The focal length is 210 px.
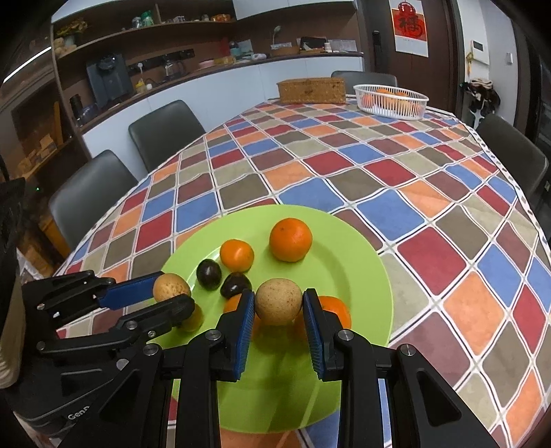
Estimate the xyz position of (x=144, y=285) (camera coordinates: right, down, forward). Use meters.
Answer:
(-0.098, 0.035, 0.129)

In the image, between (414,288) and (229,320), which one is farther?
(414,288)

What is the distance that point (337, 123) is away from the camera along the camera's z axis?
0.478m

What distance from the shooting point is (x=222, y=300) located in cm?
18.5

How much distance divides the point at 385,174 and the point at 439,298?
0.210 m

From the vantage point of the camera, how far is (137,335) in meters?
0.084

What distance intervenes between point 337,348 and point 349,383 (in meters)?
0.021

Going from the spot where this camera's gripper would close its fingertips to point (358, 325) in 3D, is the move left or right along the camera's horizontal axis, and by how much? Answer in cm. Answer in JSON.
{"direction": "right", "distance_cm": 5.8}

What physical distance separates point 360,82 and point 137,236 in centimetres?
113.8

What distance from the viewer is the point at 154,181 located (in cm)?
42.5

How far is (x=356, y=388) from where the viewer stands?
0.165 ft

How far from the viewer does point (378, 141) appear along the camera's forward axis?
14.92 inches

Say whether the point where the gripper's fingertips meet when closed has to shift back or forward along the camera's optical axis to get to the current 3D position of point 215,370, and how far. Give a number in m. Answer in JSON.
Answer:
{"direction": "back", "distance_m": 0.064}

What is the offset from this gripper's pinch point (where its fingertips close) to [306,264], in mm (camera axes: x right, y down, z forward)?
(25, -11, 68)

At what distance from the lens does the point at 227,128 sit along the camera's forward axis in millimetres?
603

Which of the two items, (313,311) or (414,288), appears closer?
(313,311)

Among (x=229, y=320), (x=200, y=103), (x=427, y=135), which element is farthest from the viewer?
(x=200, y=103)

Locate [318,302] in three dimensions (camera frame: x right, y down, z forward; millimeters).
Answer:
(20, 34, 106)

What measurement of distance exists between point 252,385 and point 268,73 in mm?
2063

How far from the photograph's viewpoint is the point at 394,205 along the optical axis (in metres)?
0.241

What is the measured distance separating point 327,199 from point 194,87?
49.07 inches

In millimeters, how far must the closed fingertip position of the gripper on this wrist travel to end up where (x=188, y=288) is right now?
64

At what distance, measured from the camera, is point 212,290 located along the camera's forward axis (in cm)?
19.3

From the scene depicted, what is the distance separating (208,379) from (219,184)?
32.7 centimetres

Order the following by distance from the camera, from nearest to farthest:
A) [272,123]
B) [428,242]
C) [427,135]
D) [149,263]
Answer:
[428,242] → [149,263] → [427,135] → [272,123]

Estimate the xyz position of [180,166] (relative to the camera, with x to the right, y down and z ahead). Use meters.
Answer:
(-0.232, -0.166, 0.444)

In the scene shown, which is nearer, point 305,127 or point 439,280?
point 439,280
